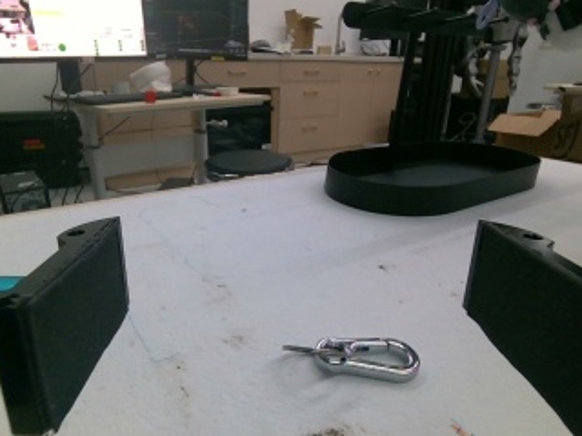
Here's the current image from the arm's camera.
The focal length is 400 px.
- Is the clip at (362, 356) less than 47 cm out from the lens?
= Yep.
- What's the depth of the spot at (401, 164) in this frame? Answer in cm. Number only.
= 56.3
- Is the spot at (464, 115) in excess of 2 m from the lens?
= Yep.
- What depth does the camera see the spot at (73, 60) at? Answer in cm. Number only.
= 145.2
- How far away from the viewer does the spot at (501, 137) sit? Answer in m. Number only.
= 2.125
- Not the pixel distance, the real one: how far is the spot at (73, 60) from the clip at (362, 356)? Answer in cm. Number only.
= 167.2
